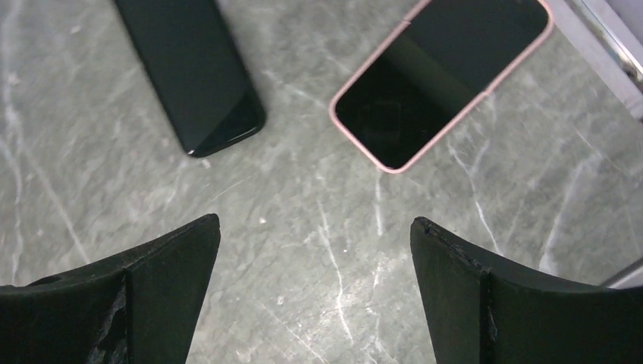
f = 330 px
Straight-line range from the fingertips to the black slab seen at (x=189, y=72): 17.8 cm.
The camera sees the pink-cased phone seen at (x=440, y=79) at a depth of 23.3 cm.
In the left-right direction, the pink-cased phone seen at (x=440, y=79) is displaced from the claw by 8.5 cm to the right.
